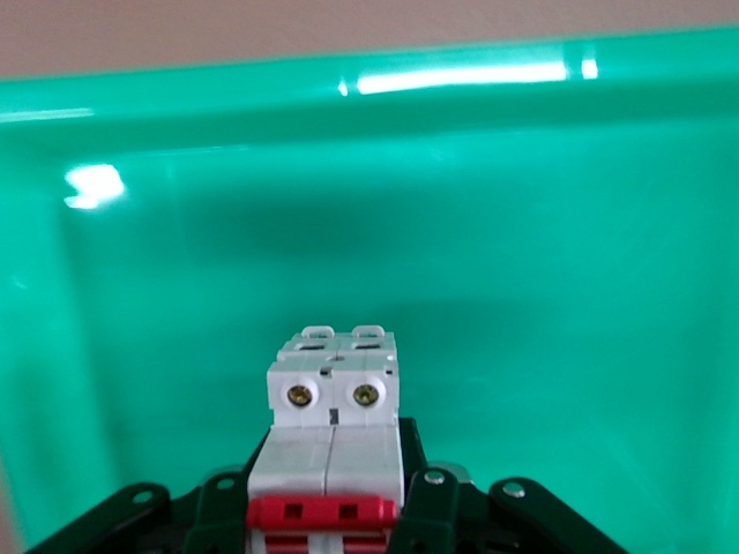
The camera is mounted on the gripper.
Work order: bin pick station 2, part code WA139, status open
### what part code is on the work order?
Part code WA139

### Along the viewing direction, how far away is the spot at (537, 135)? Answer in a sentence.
The spot at (537, 135) appears at a camera distance of 16.7 centimetres.

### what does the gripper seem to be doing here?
It seems to be picking up or placing a circuit breaker at a green tray.

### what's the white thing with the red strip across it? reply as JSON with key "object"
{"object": "circuit breaker"}

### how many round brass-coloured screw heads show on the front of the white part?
There are two brass-coloured screw heads on it.

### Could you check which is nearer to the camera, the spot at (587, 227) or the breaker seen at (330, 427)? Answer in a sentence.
Out of the spot at (587, 227) and the breaker seen at (330, 427), closest to the camera is the breaker seen at (330, 427).

